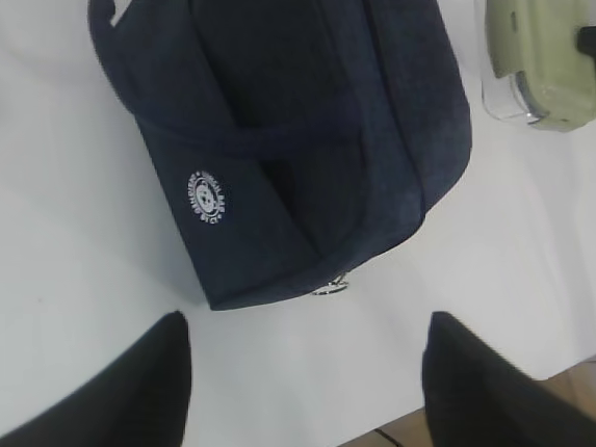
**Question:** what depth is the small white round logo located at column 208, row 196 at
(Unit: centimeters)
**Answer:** 21.7 centimeters

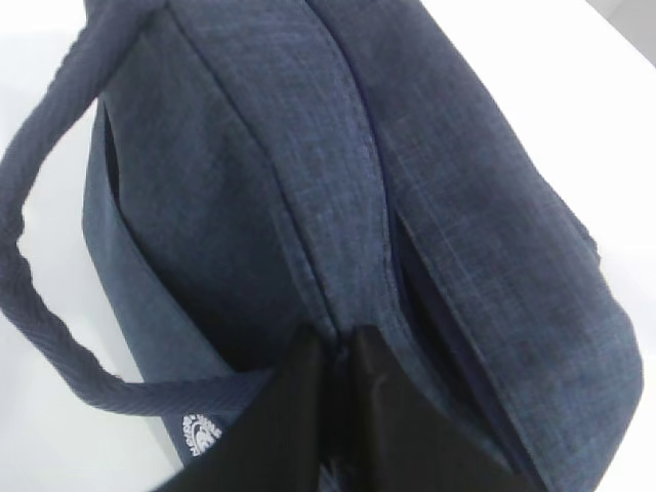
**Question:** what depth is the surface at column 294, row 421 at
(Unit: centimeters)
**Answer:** 7.9 centimeters

